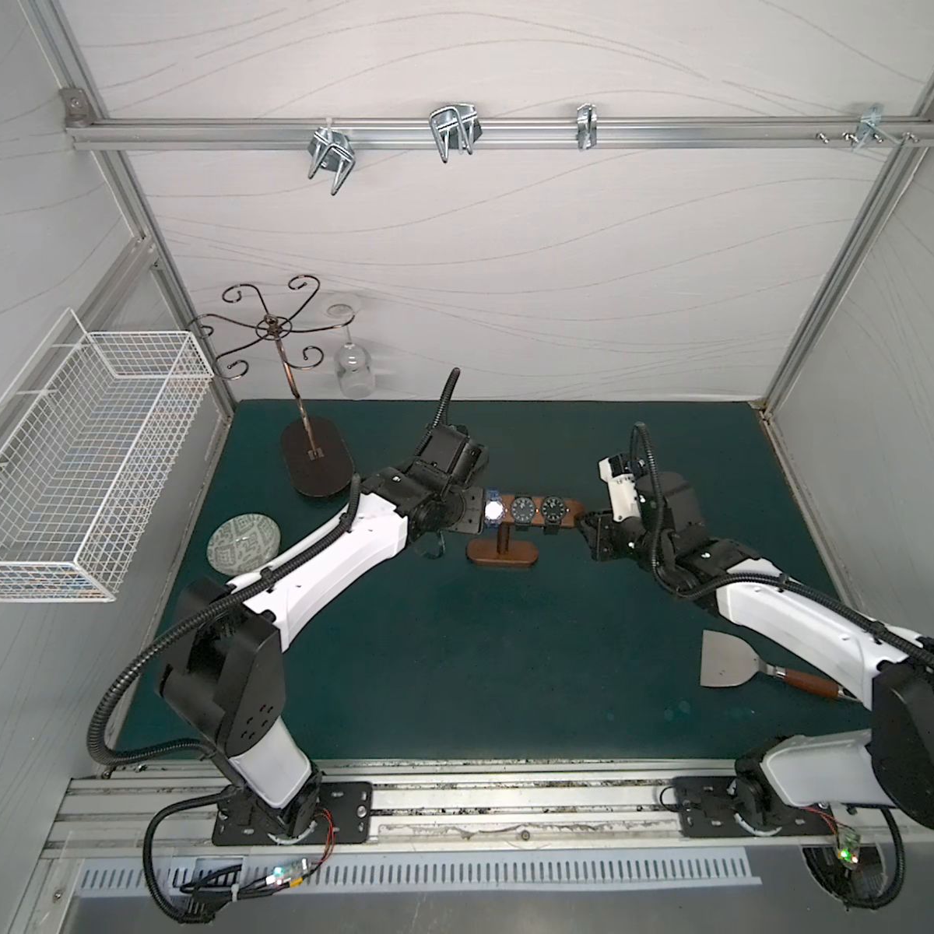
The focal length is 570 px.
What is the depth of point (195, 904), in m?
0.688
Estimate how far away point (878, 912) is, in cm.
68.2
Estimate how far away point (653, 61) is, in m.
0.789
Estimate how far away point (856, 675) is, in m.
0.475
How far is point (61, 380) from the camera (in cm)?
72.6
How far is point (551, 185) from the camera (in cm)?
89.5
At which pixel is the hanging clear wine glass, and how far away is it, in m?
(353, 363), 0.992 m
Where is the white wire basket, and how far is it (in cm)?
(60, 486), 70.2 cm
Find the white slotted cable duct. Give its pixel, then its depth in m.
(163, 876), 0.711 m
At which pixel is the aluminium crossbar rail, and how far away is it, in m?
(103, 117), 0.811 m
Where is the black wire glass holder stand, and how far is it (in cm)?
(312, 445), 111.3 cm
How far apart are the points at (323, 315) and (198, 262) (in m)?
0.295
